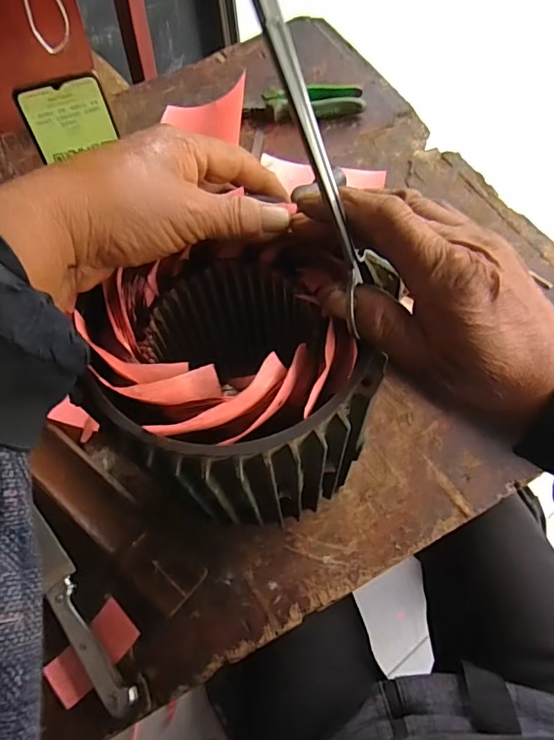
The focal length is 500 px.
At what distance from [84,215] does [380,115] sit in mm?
576

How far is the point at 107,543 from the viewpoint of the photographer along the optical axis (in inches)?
17.25

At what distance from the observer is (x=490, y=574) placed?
49.4 cm

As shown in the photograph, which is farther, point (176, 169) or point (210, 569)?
point (210, 569)

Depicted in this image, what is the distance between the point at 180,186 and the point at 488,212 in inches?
18.42

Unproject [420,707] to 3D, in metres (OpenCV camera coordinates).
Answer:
(0.122, 0.287, 0.424)

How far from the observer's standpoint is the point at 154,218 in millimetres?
236

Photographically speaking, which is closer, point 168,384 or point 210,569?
point 168,384

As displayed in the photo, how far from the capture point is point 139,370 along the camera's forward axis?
0.844ft

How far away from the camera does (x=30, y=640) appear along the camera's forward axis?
0.189 metres

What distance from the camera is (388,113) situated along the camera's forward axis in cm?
67.4

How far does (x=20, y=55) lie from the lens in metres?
0.684

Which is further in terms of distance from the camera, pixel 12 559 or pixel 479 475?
pixel 479 475

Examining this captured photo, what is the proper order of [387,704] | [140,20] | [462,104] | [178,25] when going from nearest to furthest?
[387,704] → [140,20] → [178,25] → [462,104]

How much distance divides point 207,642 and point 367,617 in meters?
0.618

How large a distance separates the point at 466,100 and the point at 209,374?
2.521 meters

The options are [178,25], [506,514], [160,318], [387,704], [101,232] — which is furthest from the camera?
[178,25]

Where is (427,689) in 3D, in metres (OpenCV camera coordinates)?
(0.132, 0.280, 0.437)

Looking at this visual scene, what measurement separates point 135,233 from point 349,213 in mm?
102

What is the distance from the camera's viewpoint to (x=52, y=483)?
0.456 metres

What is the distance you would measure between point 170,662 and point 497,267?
389mm

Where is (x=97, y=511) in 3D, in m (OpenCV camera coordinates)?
(-0.162, 0.128, 0.449)

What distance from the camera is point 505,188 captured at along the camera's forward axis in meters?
2.418
